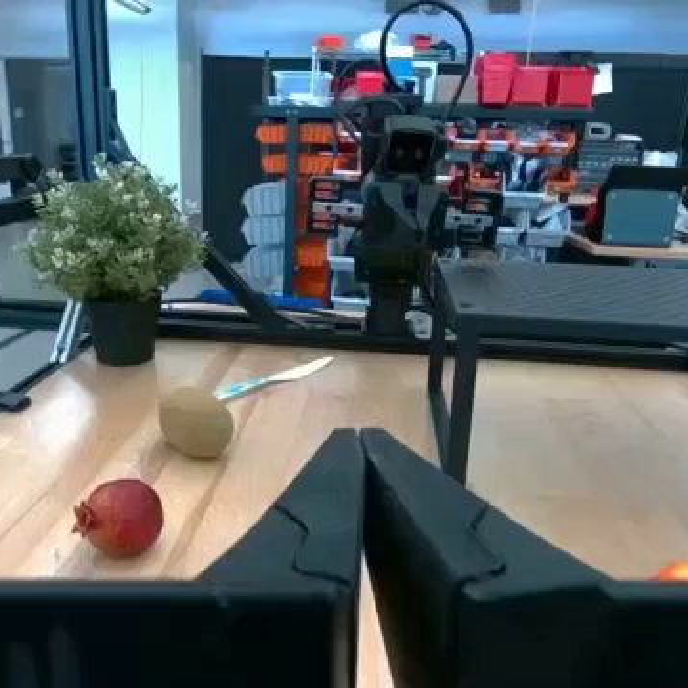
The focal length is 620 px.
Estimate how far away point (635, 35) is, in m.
3.54
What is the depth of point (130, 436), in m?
0.53
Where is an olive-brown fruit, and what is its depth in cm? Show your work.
Location: (192, 417)
Edges: (168, 395), (223, 451)
Size in the image = √((223 - 168)² + (451 - 395)²) = 78 px
True size ≈ 6.3 cm
Distance = focal length · true size / size in the image = 620 · 6.3 / 78 = 50.1 cm
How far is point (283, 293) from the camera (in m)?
3.00
